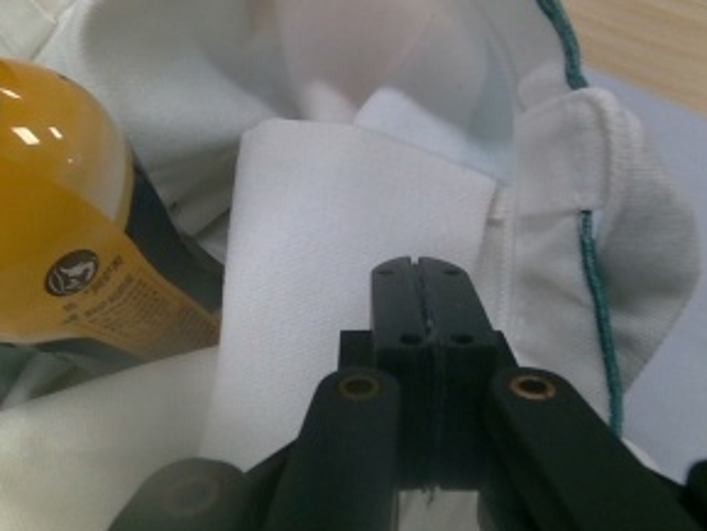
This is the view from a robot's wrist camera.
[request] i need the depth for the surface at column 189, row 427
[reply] 0.124 m
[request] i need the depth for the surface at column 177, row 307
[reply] 0.152 m
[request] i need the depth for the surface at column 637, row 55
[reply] 0.282 m
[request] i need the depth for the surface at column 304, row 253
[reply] 0.115 m
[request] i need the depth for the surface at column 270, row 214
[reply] 0.124 m
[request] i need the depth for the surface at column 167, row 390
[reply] 0.136 m
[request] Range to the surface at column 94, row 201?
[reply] 0.107 m
